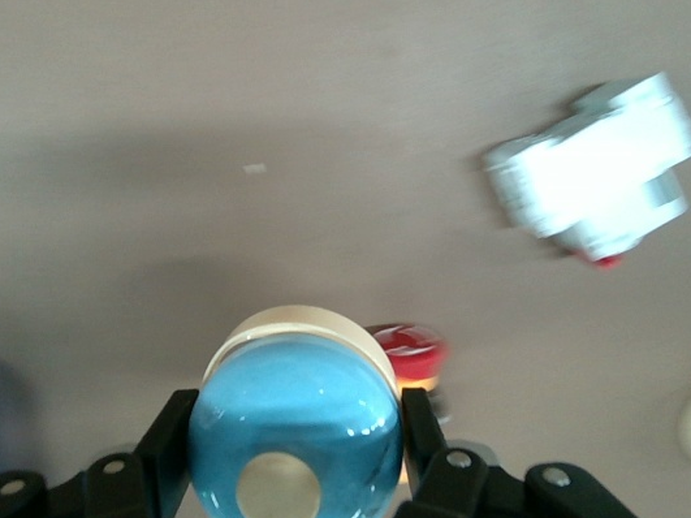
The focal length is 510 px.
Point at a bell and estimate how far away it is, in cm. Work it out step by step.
Pixel: (297, 426)
Edge pixels: (189, 421), (401, 421)
Size in pixels = 401 - 189 = 212 px
Real size ~ 5.7 cm
Distance = focal length * real size / size in pixels = 510 * 5.7 / 212 = 13.7 cm
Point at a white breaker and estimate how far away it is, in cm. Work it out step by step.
Pixel: (596, 171)
Edge pixels: (567, 117), (641, 239)
Size in pixels = sqrt((641 - 567)**2 + (239 - 117)**2) = 143 px
Real size ~ 6.9 cm
Distance = focal length * real size / size in pixels = 510 * 6.9 / 143 = 24.6 cm
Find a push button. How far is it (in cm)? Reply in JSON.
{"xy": [405, 348], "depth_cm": 25.6}
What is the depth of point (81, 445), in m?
0.283
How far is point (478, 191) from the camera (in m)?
0.266
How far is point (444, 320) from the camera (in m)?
0.280
